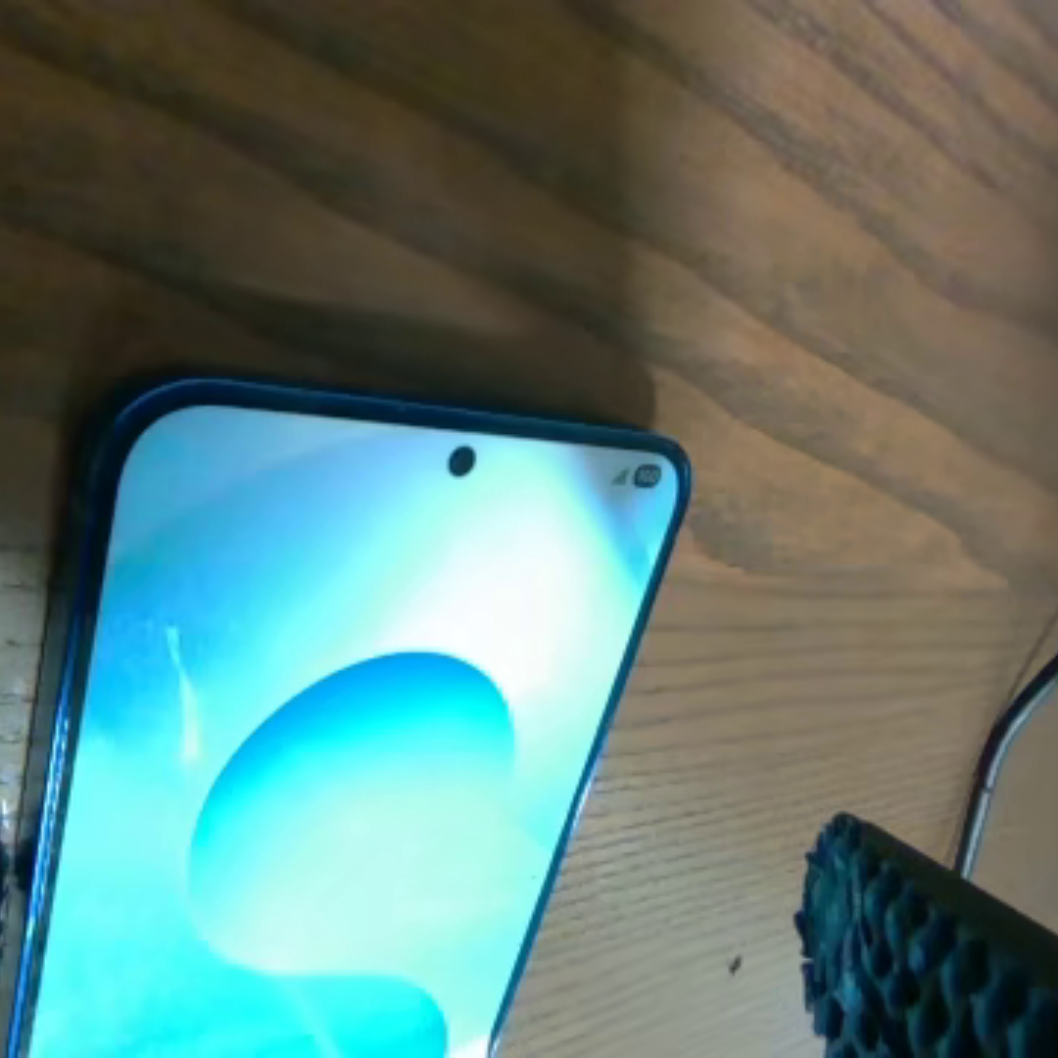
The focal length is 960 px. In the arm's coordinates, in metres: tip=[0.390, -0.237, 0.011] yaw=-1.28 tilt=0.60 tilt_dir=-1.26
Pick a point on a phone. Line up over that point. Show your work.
Phone: at (354, 592)
Where the gripper would land: (318, 783)
Gap right in the image ≈ 0.005 m
Gap up in the image ≈ 0.024 m
Image right, in the arm's axes = (cos(yaw), sin(yaw)) = (cos(-1.28), sin(-1.28)) = (0.287, -0.958)
Image up, in the arm's axes = (-sin(yaw), cos(yaw)) = (0.958, 0.287)
Move = gap right × image right + gap up × image up = 0.005 × (0.287, -0.958) + 0.024 × (0.958, 0.287) = (0.024, 0.002) m
New position = tip + move = (0.390, -0.237) + (0.024, 0.002) = (0.414, -0.235) m
Distance to move = √(0.024² + 0.002²) = 0.024 m
Lined up before the move (within 0.02 m)? 0.024 ≥ 0.02, so no
